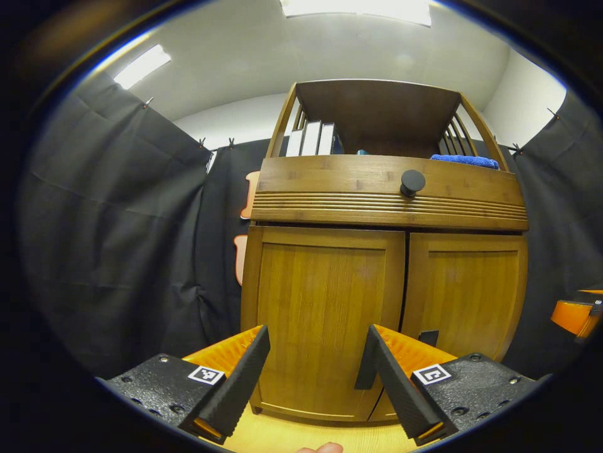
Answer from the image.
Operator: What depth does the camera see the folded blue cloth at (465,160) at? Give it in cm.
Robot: The camera sees the folded blue cloth at (465,160) at a depth of 30.8 centimeters.
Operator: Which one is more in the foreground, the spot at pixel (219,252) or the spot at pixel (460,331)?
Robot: Depth-wise, of the spot at pixel (219,252) and the spot at pixel (460,331), the nearer is the spot at pixel (460,331).
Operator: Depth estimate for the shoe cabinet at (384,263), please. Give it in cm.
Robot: In camera coordinates, the shoe cabinet at (384,263) has a depth of 29.8 centimeters.
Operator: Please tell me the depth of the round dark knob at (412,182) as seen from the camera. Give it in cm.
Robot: Measured from the camera, the round dark knob at (412,182) is 26.8 centimeters away.
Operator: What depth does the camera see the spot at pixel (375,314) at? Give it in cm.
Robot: The estimated depth of the spot at pixel (375,314) from the camera is 28.0 centimeters.
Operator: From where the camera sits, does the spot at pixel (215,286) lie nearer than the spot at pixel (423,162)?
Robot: no
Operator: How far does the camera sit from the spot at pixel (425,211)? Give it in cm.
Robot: From where the picture was taken, the spot at pixel (425,211) is about 28.6 centimeters away.
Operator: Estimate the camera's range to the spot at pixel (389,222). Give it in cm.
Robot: The spot at pixel (389,222) appears at a camera distance of 29.9 centimeters.
